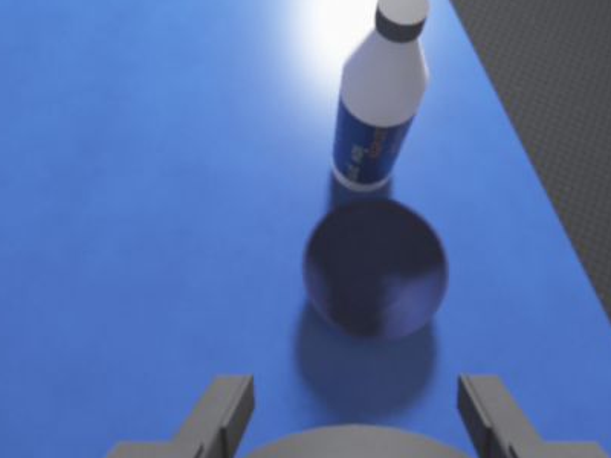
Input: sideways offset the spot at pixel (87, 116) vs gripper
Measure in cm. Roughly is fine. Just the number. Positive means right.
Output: -25
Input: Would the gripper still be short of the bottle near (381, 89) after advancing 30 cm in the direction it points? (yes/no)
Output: no
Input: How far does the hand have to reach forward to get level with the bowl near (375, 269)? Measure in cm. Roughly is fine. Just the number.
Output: 21
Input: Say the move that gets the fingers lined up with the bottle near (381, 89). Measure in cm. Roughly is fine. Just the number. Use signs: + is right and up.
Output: [+2, +13]
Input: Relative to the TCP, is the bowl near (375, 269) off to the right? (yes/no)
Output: yes
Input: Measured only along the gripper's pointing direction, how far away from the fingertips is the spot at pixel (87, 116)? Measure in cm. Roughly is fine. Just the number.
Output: 26
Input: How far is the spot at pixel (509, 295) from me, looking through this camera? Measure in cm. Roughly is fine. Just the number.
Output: 37
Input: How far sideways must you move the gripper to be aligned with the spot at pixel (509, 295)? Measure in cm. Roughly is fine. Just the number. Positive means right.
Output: +14
